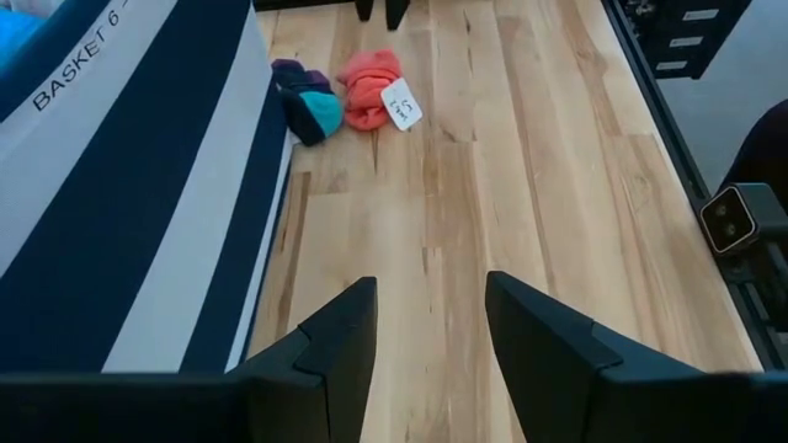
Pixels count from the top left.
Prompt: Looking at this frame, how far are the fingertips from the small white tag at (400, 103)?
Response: 14.4 in

